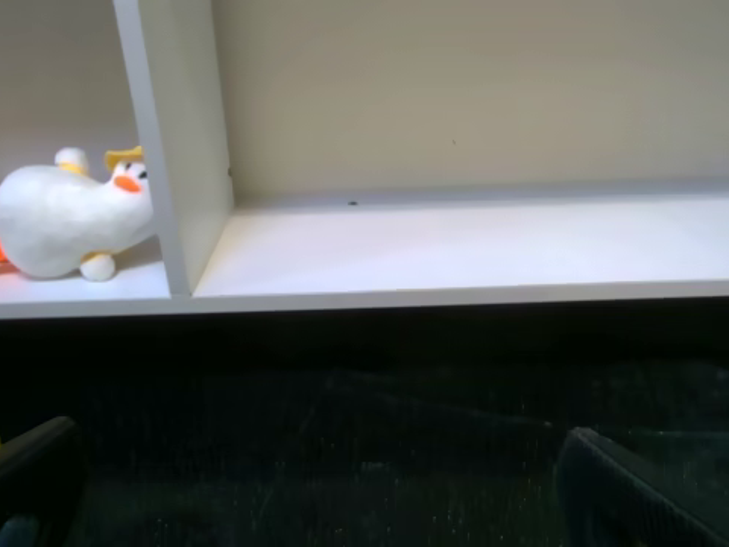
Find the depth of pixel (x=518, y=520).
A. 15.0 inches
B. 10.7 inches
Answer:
B. 10.7 inches
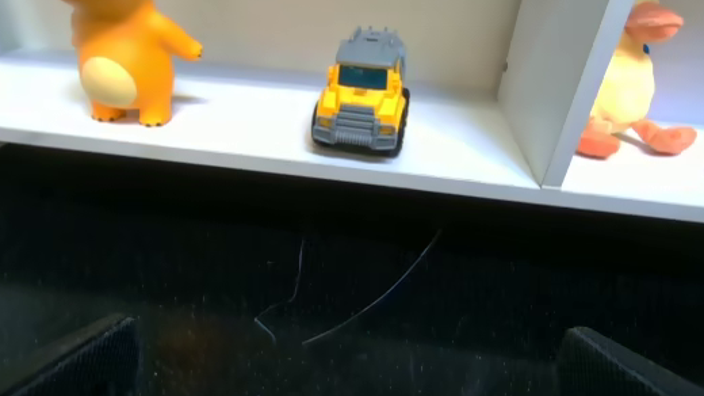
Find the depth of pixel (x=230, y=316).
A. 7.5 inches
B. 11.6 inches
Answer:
B. 11.6 inches
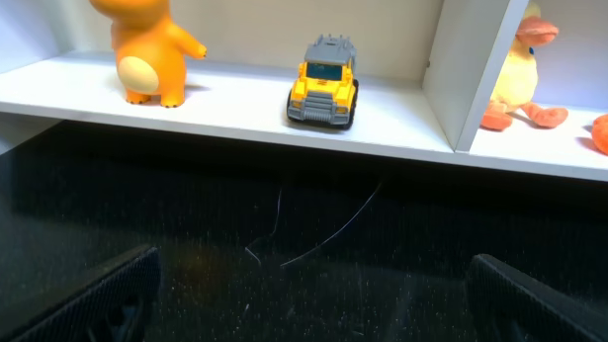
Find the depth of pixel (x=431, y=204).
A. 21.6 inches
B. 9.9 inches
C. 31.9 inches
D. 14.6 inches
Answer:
D. 14.6 inches
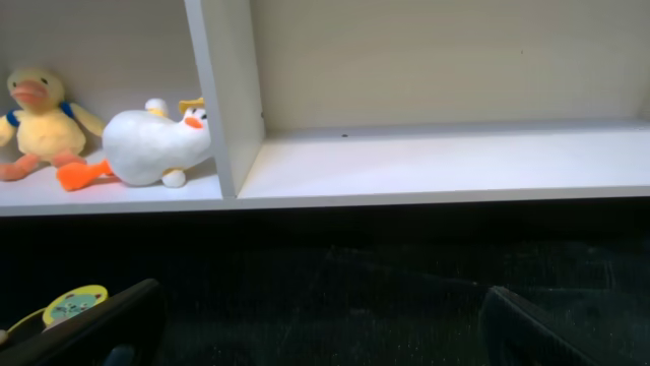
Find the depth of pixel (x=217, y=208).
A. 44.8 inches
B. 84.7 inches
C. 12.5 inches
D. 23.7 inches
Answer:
C. 12.5 inches
